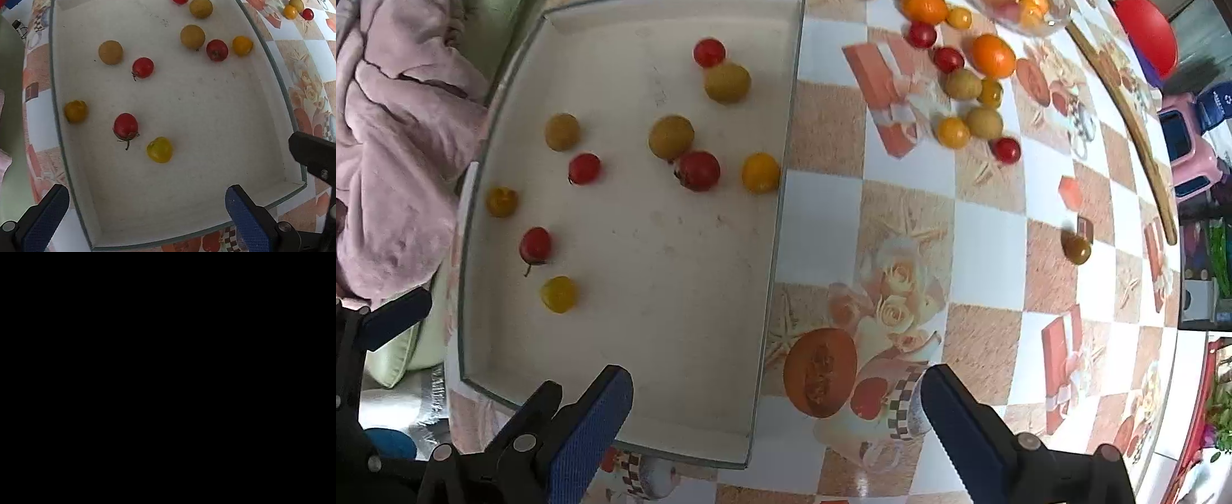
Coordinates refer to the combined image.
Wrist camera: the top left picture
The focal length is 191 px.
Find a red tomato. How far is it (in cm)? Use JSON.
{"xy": [125, 126], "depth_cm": 16.1}
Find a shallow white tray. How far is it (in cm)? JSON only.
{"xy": [207, 192], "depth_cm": 16.8}
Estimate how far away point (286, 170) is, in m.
0.159
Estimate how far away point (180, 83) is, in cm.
18.0
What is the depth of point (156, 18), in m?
0.191
